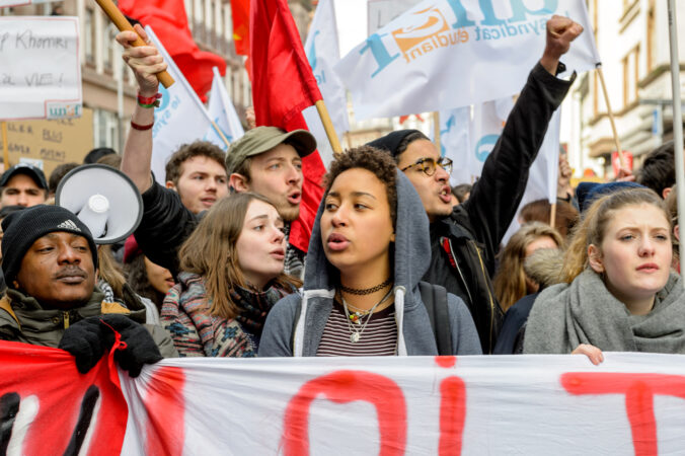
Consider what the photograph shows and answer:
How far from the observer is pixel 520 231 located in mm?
4438

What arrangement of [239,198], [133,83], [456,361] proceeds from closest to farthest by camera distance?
[456,361]
[239,198]
[133,83]

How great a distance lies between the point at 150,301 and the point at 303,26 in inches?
2442

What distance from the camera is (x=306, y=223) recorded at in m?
4.12

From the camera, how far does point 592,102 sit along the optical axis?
33.4 meters

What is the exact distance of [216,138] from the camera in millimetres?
6332

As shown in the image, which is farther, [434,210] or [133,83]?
[133,83]

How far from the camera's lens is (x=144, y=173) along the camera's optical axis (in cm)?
329

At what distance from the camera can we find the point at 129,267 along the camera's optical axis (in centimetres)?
423

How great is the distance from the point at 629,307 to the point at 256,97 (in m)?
2.36

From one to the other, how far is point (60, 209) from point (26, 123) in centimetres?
572

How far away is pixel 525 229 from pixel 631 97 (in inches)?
956

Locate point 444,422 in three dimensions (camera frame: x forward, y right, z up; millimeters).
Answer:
(2424, 291, -555)

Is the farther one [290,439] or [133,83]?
[133,83]

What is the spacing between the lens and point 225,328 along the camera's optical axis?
2932 millimetres

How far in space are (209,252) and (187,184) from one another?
1.50 m

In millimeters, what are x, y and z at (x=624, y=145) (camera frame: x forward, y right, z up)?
(26969, 8985, 2629)

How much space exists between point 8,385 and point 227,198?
1177mm

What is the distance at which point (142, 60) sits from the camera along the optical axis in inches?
119

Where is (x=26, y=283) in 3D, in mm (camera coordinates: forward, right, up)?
(2705, -1008, -176)

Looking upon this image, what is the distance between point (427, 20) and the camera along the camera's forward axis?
5.18 meters

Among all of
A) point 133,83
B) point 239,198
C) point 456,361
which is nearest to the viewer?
point 456,361

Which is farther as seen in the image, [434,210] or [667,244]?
[434,210]
